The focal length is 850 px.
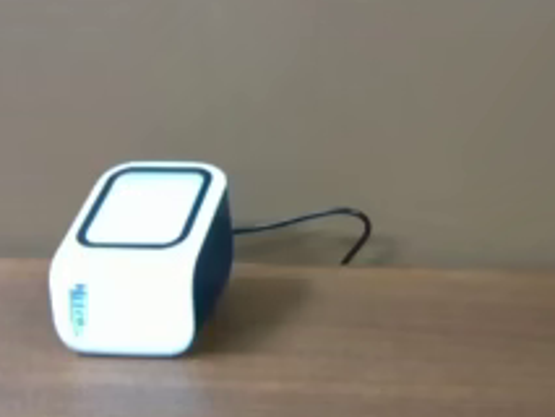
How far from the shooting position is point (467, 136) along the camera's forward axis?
592 mm

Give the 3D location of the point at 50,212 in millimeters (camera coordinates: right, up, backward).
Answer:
(-169, -5, -705)

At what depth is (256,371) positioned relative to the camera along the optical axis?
505 mm

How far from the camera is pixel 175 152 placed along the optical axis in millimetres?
659

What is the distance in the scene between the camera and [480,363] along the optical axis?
19.08 inches

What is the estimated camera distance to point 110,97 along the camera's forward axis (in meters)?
0.658

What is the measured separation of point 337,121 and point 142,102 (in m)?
0.143

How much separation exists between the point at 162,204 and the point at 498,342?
0.231 metres

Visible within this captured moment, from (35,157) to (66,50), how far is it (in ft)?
0.292

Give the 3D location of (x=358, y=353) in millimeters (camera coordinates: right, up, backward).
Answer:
(50, -88, -511)

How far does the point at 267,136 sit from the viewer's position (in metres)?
0.634

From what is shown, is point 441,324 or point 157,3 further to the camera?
point 157,3

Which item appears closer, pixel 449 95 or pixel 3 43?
pixel 449 95

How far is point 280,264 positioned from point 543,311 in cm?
21.5

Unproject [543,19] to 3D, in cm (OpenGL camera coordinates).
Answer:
(17.6, 12.6, -55.0)

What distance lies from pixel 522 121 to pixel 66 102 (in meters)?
0.332

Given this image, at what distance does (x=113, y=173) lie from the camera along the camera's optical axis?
23.71 inches

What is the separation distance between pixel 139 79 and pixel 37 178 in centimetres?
11.9

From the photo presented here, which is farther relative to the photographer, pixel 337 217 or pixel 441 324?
pixel 337 217

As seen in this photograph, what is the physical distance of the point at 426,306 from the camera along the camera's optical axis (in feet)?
1.845

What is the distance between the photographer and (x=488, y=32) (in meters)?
0.564
